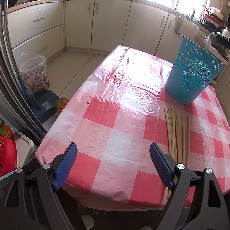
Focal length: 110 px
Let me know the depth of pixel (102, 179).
It's 0.129 m away.
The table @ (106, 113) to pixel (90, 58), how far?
It comes to 1.151 m.
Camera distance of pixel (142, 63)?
0.338 m, roughly.
